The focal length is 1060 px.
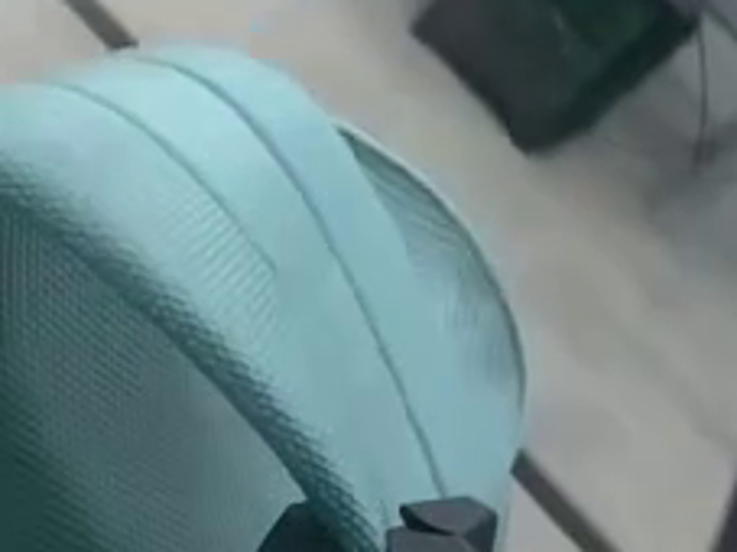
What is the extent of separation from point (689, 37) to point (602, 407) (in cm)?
95.2

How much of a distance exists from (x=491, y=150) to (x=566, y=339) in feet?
1.81

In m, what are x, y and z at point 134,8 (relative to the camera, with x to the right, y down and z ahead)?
(-0.479, -0.543, 2.150)

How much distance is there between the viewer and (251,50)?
230.5 centimetres

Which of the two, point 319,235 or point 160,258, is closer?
point 160,258

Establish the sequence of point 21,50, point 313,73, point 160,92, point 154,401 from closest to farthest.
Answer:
point 160,92 < point 154,401 < point 21,50 < point 313,73

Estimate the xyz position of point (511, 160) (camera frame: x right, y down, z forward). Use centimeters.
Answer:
(34.4, -28.0, 269.4)

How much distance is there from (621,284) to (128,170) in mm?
2635

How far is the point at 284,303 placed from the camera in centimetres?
10.5

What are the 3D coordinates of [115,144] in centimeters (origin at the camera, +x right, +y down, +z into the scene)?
(-2.5, -1.3, 10.2)

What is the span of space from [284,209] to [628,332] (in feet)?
8.20

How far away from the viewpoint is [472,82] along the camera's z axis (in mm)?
2815

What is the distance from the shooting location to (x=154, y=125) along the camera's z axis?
0.360 feet

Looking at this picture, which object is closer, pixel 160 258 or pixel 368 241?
pixel 160 258

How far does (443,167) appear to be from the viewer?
2.49 meters

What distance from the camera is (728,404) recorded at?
2628mm

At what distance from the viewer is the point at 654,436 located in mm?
2345

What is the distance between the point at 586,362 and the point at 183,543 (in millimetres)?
2271

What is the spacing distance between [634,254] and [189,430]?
2732mm

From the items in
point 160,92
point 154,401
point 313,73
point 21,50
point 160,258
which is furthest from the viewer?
point 313,73

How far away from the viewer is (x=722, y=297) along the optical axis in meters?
2.94

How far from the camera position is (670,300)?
2760 mm

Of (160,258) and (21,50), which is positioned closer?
(160,258)
